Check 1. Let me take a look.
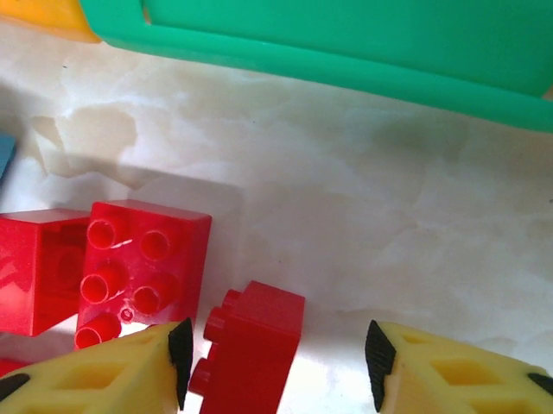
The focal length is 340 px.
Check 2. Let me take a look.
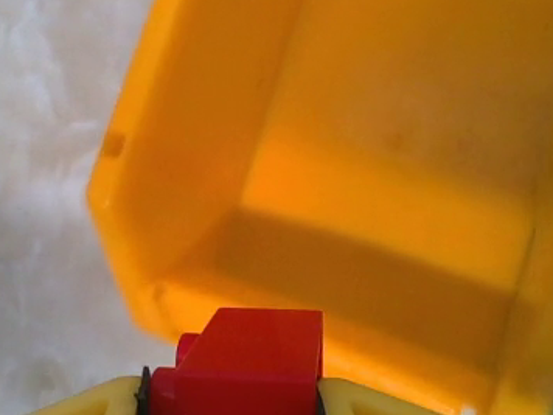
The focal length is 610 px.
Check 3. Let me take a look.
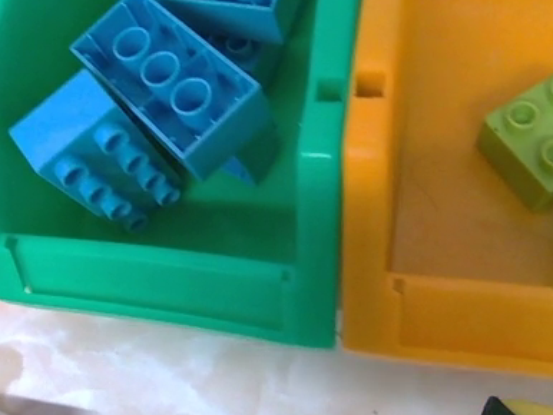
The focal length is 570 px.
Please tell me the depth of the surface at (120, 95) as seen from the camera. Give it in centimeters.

Roughly 17.7 cm.

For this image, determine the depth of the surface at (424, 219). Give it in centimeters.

Roughly 19.8 cm.

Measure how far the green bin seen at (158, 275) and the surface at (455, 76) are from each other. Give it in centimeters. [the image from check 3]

Roughly 13.1 cm.

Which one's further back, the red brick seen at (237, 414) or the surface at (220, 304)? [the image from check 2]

The surface at (220, 304).

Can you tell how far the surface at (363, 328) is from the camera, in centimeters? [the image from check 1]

Roughly 11.3 cm.

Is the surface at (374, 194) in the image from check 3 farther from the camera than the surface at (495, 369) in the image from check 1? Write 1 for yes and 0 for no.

1

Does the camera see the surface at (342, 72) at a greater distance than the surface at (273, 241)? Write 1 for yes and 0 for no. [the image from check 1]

0

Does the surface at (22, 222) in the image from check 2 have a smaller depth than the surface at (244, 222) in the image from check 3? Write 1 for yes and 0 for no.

0

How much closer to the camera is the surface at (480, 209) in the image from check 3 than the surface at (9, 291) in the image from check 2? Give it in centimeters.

6.4 cm.

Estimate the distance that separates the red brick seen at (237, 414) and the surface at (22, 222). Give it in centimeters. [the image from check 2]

Roughly 21.2 cm.

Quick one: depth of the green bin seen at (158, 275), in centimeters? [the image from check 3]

Roughly 16.7 cm.

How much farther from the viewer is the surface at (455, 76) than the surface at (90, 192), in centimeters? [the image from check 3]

Roughly 3.6 cm.

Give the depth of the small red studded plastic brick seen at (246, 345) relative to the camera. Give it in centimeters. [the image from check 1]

Roughly 8.4 cm.

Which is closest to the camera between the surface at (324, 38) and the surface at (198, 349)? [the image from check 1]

The surface at (324, 38).

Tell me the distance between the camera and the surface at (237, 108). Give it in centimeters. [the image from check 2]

Roughly 20.5 cm.

